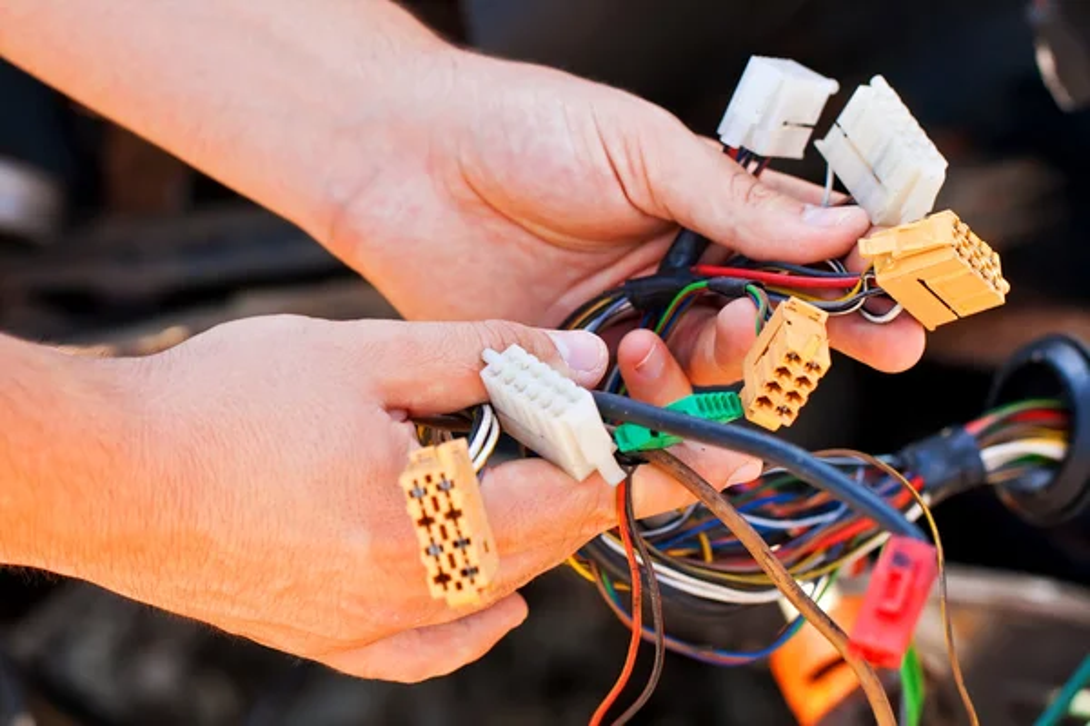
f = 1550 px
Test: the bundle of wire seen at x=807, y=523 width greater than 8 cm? Nope
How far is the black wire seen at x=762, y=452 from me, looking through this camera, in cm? 44.3
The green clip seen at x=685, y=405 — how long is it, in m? 0.040
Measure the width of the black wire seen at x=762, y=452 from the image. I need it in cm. 0.7
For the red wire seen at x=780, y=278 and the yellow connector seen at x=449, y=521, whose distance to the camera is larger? red wire
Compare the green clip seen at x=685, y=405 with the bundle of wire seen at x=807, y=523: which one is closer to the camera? green clip
